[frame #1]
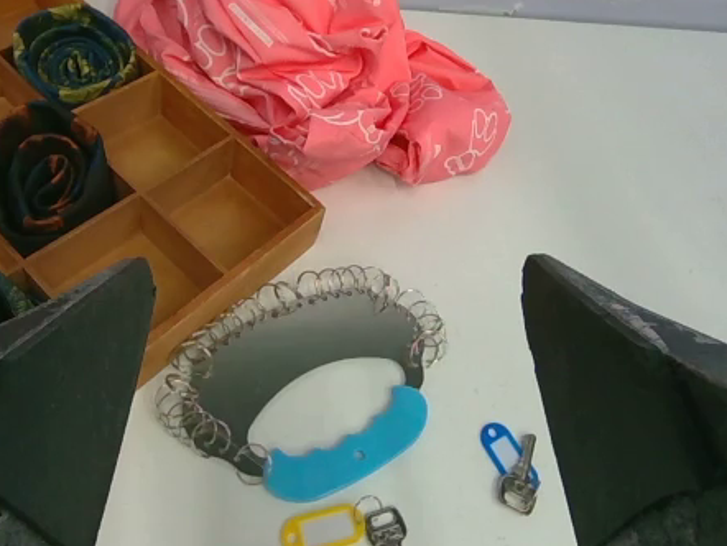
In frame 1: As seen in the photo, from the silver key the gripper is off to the left.
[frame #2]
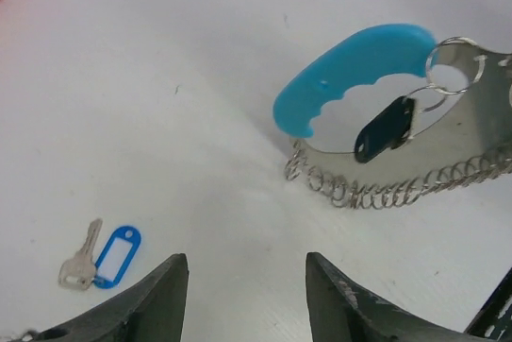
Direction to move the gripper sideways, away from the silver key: right.
